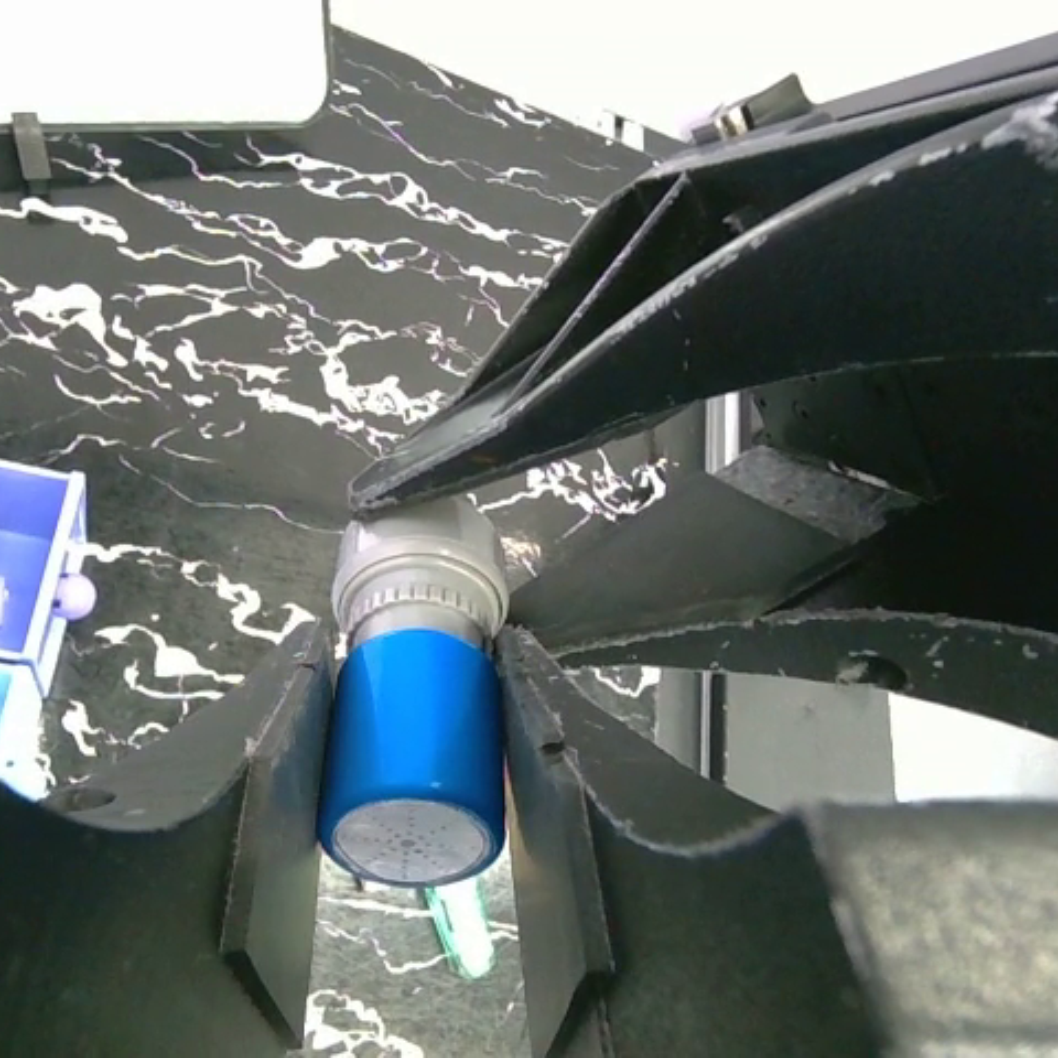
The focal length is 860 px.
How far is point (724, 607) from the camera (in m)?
0.135
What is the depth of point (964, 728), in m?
0.539
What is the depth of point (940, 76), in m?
0.111
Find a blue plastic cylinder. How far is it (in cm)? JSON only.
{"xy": [415, 770], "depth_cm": 11.6}
